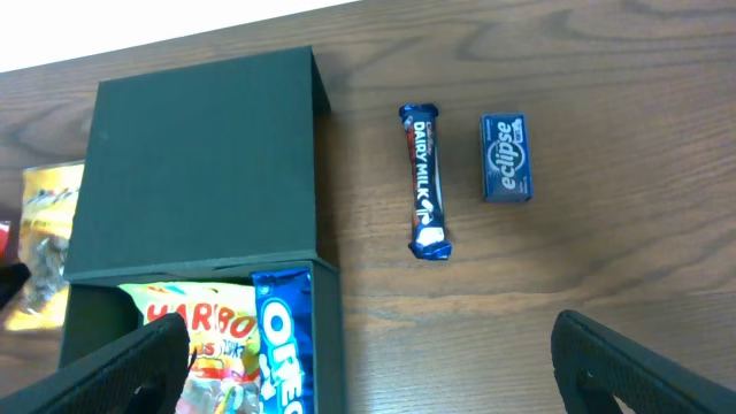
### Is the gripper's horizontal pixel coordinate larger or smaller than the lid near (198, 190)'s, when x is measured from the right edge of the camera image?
Smaller.

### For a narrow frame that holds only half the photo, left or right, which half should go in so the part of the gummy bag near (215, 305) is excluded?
Right.

